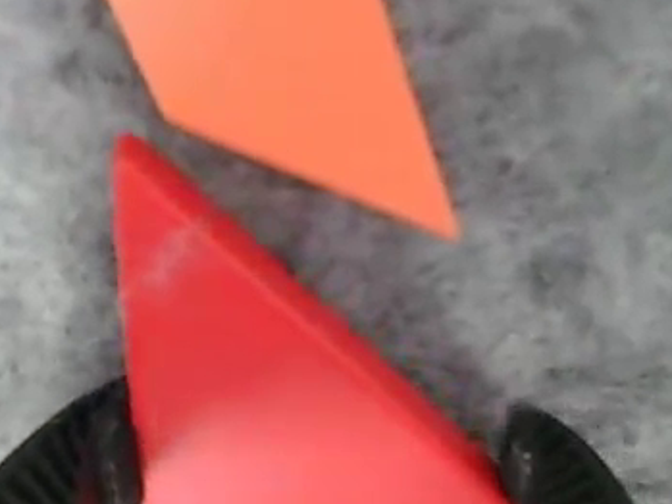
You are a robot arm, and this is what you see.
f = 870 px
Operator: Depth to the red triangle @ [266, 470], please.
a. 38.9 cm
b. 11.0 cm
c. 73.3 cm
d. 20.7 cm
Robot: b. 11.0 cm
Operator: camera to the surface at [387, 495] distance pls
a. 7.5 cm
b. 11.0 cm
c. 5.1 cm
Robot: b. 11.0 cm
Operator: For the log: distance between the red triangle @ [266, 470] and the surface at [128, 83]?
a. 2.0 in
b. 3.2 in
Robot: a. 2.0 in
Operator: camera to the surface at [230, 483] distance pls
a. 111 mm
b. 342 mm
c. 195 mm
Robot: a. 111 mm
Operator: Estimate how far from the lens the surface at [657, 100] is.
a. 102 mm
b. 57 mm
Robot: a. 102 mm
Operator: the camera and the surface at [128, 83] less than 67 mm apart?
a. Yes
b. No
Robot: b. No
